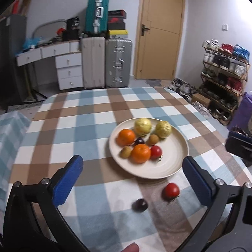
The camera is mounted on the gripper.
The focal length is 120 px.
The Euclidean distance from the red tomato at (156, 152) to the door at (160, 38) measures 2324 millimetres.
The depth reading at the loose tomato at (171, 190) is 191 millimetres.
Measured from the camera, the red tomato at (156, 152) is 259 millimetres away.
